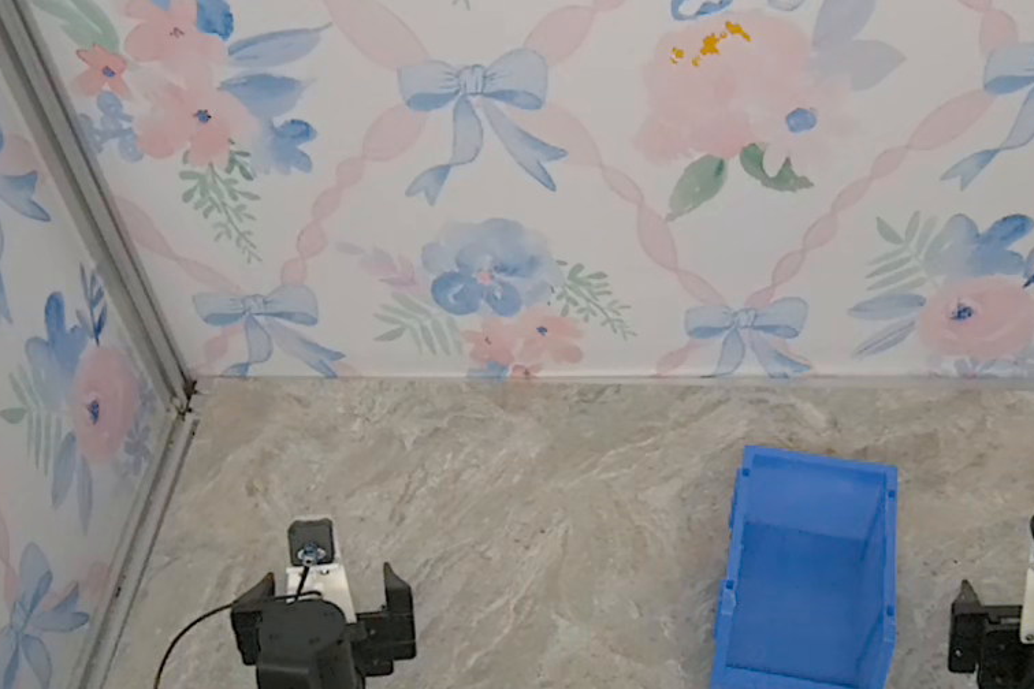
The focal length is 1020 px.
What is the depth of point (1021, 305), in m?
1.173
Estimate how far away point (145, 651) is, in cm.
100.6
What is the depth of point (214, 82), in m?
0.970
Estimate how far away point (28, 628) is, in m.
0.957
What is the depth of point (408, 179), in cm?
105.1
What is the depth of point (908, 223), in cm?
109.4
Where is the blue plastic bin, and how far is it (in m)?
(813, 559), 1.064 m
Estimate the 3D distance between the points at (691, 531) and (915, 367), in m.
0.382
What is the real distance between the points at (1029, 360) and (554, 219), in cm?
60.3
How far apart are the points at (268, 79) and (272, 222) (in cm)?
16.2
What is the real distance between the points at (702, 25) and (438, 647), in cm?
63.7
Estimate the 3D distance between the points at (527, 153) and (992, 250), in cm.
51.8
